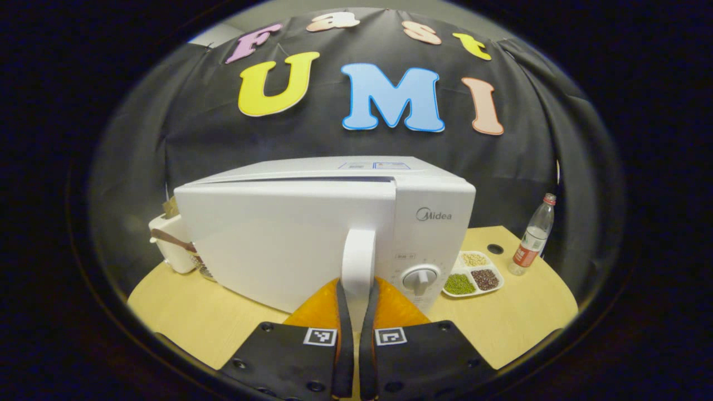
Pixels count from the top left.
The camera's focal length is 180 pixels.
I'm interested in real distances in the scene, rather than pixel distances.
What's the straight distance from point column 358, row 296 over to point column 347, row 218? -> Roughly 7.4 cm
What's the straight distance from point column 340, row 240 over to point column 343, row 88? -> Roughly 61.0 cm
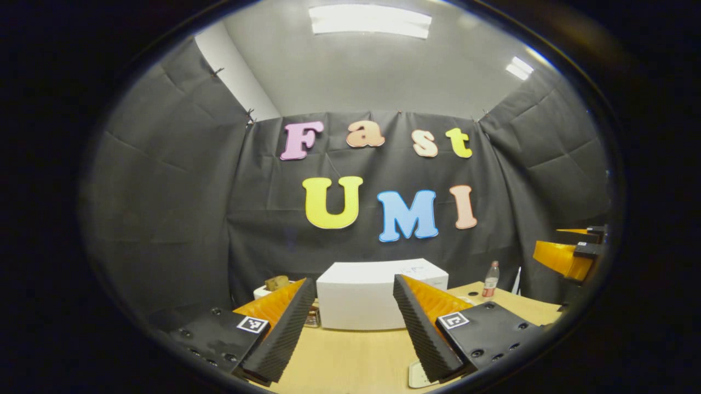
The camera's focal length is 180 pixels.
What's the straight distance from point column 313, row 75 over to point column 370, row 104? -> Roughly 97.4 cm
What's the straight distance from point column 480, row 192 over to point column 448, row 254? -> Roughly 55.3 cm
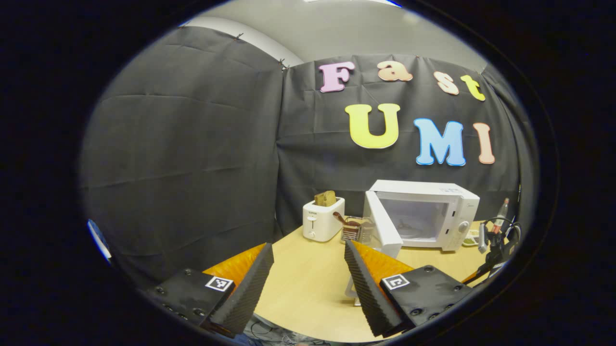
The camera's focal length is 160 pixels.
What's the straight distance from point column 245, row 216 over to point column 201, row 146? -> Roughly 48.6 cm
What's the straight distance from point column 315, row 191 over to point column 370, row 282? -> Roughly 96.0 cm
